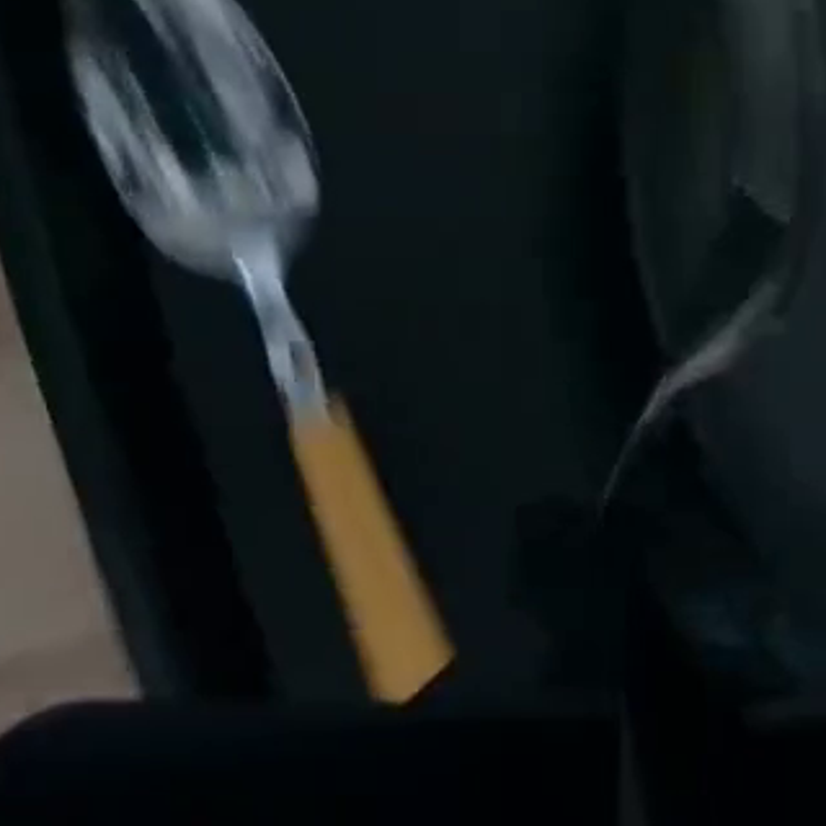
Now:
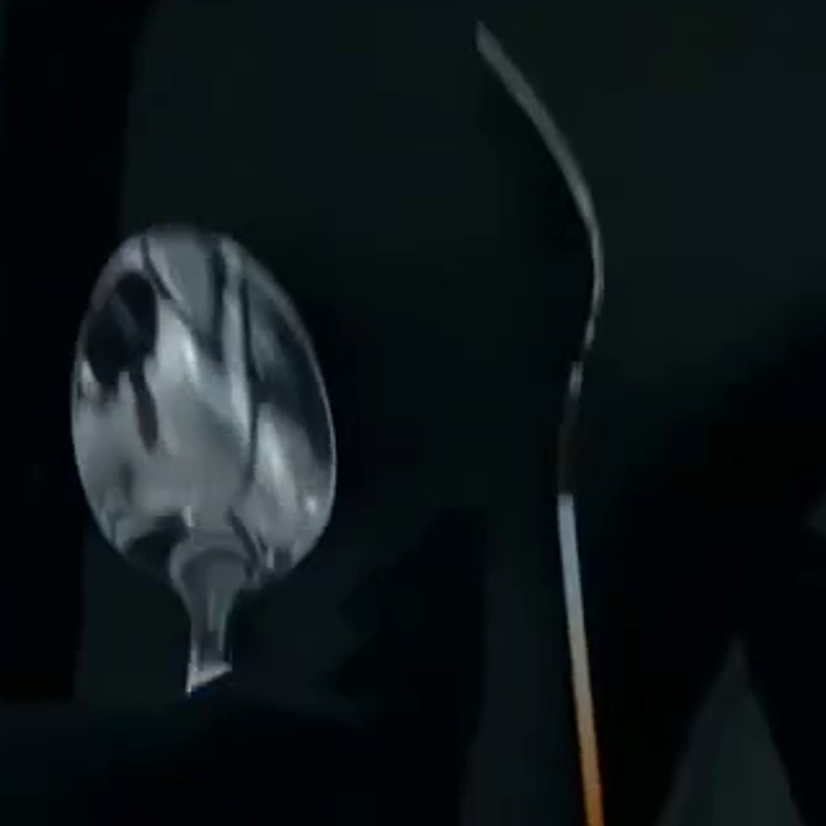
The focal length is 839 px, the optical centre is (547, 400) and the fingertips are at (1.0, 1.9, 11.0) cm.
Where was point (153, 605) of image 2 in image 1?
[214, 302]
